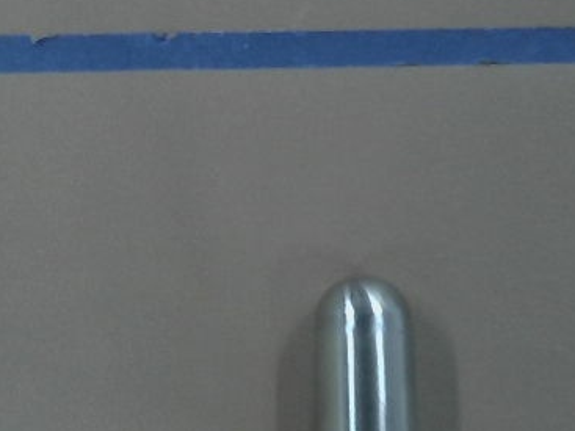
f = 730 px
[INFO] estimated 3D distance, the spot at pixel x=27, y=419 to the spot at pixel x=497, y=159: 14.1 cm.
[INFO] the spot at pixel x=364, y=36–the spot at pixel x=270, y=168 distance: 4.3 cm.
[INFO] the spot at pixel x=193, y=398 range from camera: 18.9 cm.
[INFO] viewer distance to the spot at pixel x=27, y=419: 18.8 cm.
